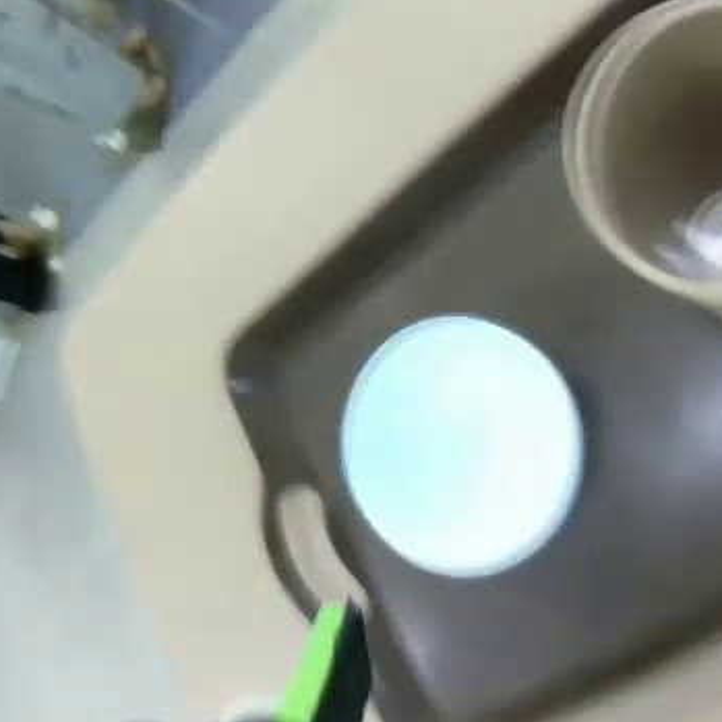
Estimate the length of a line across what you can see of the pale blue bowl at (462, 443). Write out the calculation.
Actual span ~ 11.8 cm
Edges: (375, 531), (548, 359)
Apparent span = sqrt((548 - 375)**2 + (531 - 359)**2) = 244 px
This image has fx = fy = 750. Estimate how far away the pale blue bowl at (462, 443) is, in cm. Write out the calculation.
Distance = focal length * actual span / apparent span = 750 * 11.8 / 244 = 36.3 cm
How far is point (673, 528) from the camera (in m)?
0.32
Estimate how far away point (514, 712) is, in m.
0.33
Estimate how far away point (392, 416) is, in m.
0.36
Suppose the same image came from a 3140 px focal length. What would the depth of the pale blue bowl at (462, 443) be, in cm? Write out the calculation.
Distance = focal length * actual span / apparent span = 3140 * 11.8 / 244 = 151.9 cm
